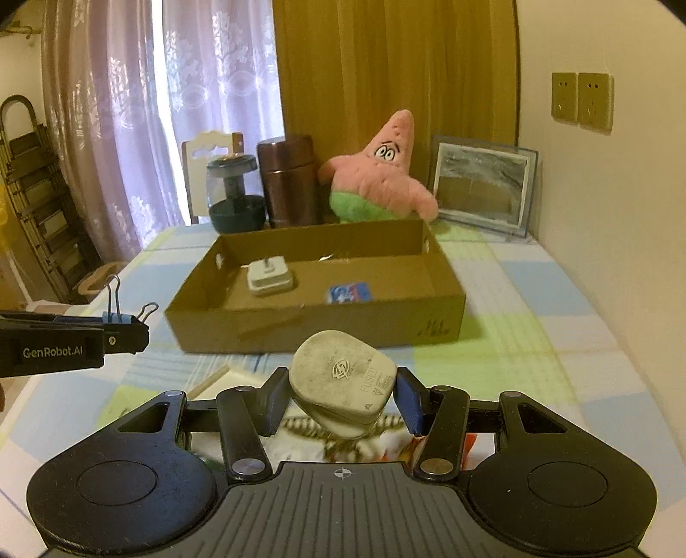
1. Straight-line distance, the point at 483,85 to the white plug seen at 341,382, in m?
~0.667 m
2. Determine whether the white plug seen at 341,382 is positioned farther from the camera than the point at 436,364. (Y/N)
N
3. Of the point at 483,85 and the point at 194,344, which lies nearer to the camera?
The point at 194,344
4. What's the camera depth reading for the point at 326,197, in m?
~0.623 m
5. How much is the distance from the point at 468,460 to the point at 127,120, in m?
~1.957 m
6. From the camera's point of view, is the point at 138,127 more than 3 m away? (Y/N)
N
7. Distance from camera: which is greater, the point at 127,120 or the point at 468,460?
The point at 127,120
